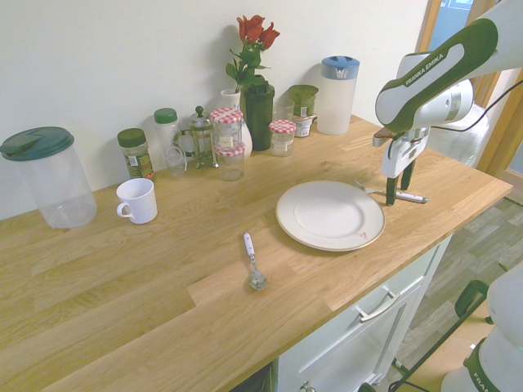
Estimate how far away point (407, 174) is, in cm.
85.3
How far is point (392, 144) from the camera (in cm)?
70.4
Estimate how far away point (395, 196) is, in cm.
80.2
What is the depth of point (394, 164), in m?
0.716
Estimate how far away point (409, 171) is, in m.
0.844
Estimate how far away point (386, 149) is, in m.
0.720
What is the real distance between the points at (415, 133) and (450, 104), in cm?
12.9
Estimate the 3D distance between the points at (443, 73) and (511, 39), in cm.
8.9
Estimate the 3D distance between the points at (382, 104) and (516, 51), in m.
0.221
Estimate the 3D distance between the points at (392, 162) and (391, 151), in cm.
2.5
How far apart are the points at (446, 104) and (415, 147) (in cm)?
20.0
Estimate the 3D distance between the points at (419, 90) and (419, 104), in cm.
2.5
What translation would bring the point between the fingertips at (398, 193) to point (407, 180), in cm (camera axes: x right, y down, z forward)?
2.8, -3.5, 0.9
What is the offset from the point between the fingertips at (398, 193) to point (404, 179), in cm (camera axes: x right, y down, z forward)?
2.2, -3.9, 1.2
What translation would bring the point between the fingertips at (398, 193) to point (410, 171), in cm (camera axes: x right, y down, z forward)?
2.9, -5.8, -0.8
